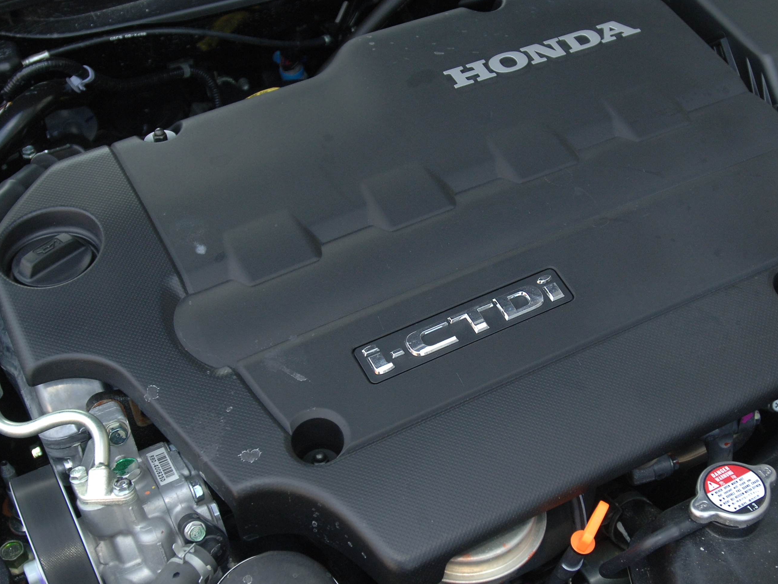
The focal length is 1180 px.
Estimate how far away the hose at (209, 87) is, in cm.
125.1
